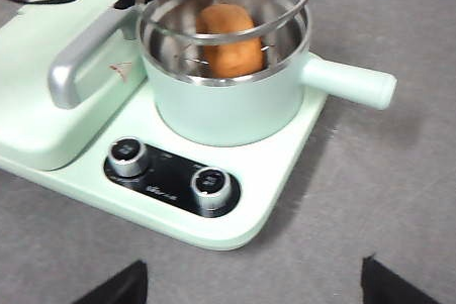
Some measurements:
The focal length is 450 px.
How far ahead of the fingertips is the orange-brown potato, measured along the gripper's pointing direction? 30.5 cm
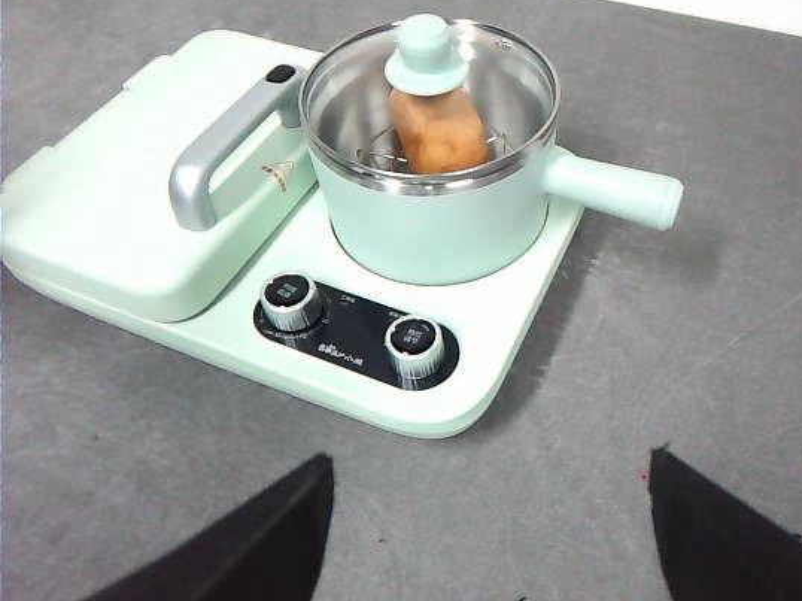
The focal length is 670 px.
How far ahead of the fingertips is the orange-brown potato, measured along the gripper's pointing direction? 30.8 cm
